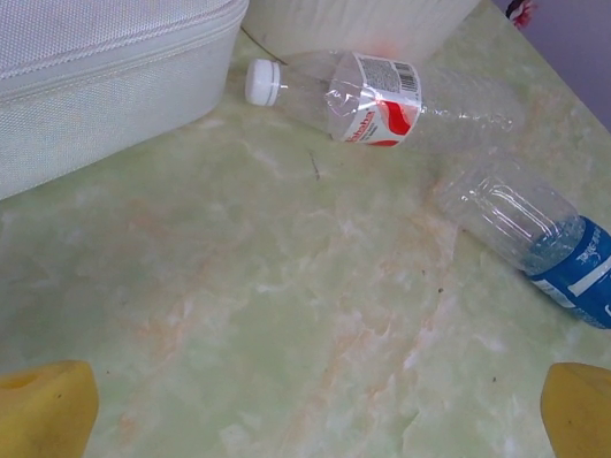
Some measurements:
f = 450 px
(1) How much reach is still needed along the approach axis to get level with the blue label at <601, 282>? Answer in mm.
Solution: 192 mm.
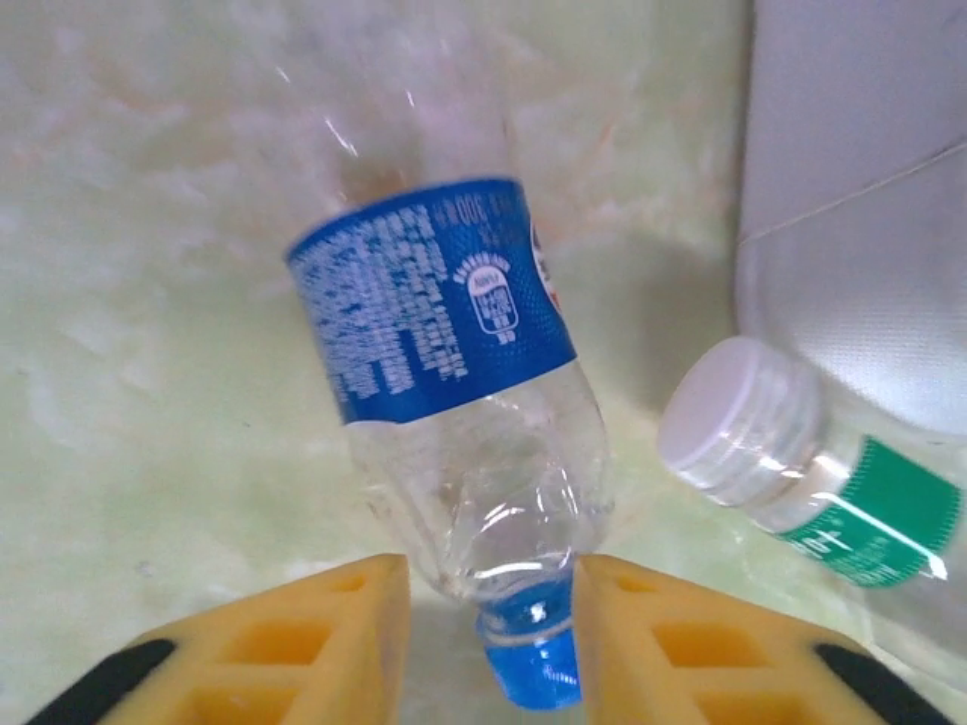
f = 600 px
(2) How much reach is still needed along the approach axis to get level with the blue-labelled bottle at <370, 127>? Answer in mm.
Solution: 112 mm.
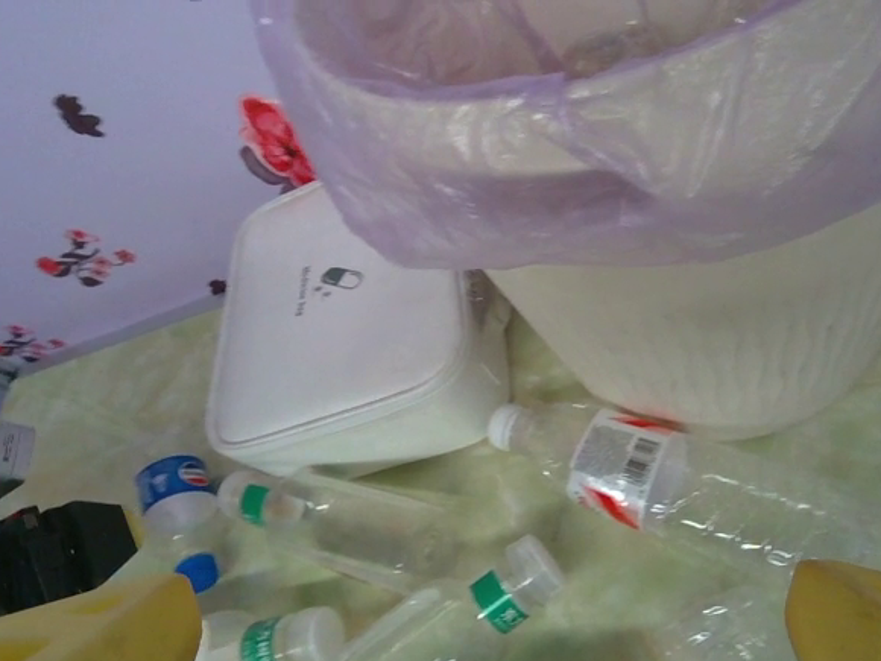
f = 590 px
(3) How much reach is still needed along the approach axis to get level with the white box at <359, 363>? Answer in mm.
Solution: 303 mm.
